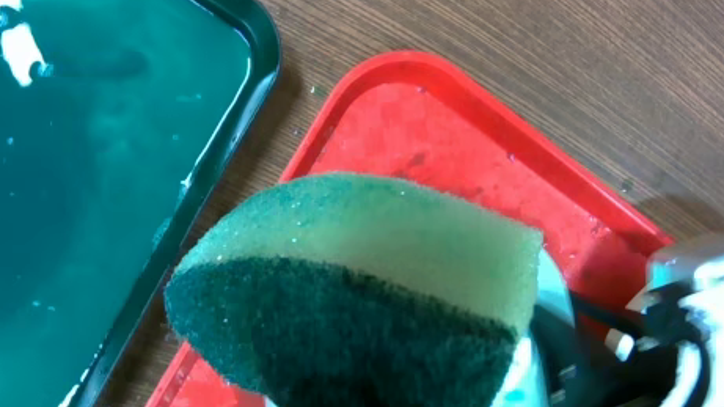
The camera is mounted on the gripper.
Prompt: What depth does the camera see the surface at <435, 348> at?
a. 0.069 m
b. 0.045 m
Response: a

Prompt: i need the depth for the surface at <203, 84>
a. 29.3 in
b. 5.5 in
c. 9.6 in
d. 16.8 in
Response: c

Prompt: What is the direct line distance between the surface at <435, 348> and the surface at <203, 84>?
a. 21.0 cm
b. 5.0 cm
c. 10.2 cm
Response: a

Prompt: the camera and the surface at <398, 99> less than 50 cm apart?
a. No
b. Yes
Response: b

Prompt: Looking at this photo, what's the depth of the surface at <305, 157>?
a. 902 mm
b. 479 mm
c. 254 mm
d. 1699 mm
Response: c

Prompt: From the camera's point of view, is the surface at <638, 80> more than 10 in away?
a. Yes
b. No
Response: a

